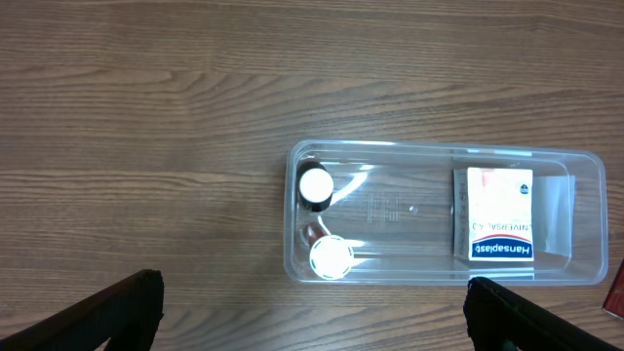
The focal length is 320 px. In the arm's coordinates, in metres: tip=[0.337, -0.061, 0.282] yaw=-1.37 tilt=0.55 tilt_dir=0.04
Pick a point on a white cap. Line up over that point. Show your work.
White cap: at (330, 252)
Spot straight below the gripper: (288, 224)
Gap right in the picture ≈ 0.027 m
Gap up in the picture ≈ -0.011 m
Picture right, in the arm's axes = (cos(yaw), sin(yaw)) = (cos(-1.37), sin(-1.37)) = (0.199, -0.980)
Picture up, in the arm's axes = (-sin(yaw), cos(yaw)) = (0.980, 0.199)
Move = gap right × picture right + gap up × picture up = 0.027 × (0.199, -0.980) + (-0.011) × (0.980, 0.199) = (-0.005, -0.029) m
New position = tip + move = (0.337, -0.061) + (-0.005, -0.029) = (0.332, -0.090) m
Distance to move = √((-0.005)² + (-0.029)²) = 0.029 m
Already lined up (within 0.02 m)? 0.029 ≥ 0.02, so no
